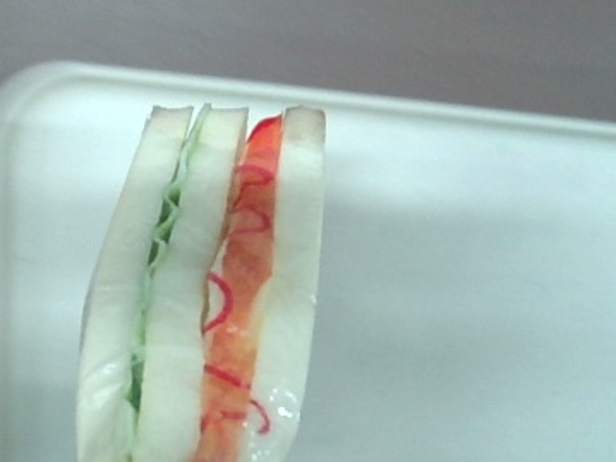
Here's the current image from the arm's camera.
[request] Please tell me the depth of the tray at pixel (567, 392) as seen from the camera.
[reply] 30.7 cm or so.
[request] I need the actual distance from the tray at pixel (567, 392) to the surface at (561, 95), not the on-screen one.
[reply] Roughly 12.9 cm.
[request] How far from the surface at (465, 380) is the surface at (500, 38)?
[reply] Just about 14.1 cm.
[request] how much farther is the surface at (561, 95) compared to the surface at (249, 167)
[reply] The surface at (561, 95) is 13.3 cm farther back.
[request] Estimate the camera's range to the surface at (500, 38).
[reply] Its depth is about 27.2 cm.
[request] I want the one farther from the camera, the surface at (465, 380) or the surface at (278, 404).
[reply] The surface at (465, 380) is farther.
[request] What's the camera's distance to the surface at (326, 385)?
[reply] It's about 29.0 cm away.
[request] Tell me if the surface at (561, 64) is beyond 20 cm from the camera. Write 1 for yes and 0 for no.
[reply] 1
